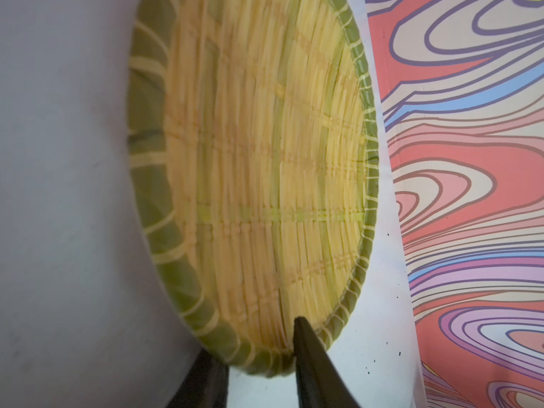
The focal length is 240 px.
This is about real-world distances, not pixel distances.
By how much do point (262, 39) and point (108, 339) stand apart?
0.11 metres

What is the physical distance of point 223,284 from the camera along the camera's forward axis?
7.8 cm

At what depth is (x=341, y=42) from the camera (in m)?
0.14

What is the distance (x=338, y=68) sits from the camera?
14.4 centimetres

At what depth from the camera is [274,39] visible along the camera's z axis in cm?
9.9

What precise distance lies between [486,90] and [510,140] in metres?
0.06

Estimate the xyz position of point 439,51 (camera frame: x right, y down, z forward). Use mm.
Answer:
(177, -153, 256)

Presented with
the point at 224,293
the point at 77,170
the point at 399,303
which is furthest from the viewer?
the point at 399,303

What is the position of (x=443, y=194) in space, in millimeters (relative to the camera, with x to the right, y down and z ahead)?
(239, -13, 342)

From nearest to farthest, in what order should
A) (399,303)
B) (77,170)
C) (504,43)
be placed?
(77,170), (504,43), (399,303)

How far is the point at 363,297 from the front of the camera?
0.23 meters

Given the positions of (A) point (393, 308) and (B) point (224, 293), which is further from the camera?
(A) point (393, 308)

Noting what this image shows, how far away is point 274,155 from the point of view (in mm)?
106

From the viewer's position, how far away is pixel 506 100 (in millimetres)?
256

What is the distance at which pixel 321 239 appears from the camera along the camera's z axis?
13.8 centimetres

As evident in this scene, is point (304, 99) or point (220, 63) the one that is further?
point (304, 99)

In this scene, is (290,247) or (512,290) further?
(512,290)

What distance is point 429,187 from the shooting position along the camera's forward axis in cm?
34.5

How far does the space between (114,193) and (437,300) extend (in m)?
0.56

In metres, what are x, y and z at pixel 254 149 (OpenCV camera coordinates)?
(-0.007, -0.021, 0.094)

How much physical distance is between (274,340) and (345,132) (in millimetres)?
124

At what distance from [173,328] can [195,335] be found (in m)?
0.02

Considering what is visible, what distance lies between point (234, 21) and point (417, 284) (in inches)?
20.35
